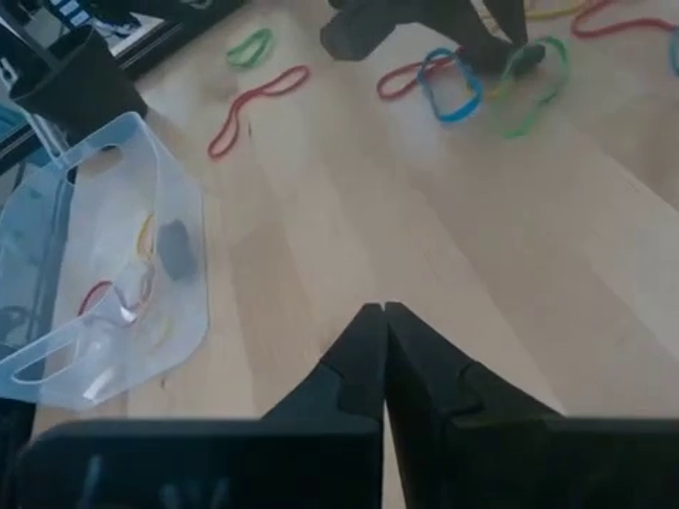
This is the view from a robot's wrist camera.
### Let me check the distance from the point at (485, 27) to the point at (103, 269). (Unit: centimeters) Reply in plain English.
The distance separating the point at (485, 27) and the point at (103, 269) is roughly 37 cm.

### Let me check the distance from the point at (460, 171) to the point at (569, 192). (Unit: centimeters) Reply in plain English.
The distance separating the point at (460, 171) and the point at (569, 192) is roughly 7 cm.

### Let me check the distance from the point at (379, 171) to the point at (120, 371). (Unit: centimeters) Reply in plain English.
The distance separating the point at (379, 171) and the point at (120, 371) is roughly 22 cm.

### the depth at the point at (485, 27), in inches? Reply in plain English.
Looking through the camera, the point at (485, 27) is about 12 in away.

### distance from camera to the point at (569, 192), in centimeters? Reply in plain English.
In this image, the depth of the point at (569, 192) is roughly 25 cm.

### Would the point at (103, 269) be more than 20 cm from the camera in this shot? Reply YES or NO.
YES.

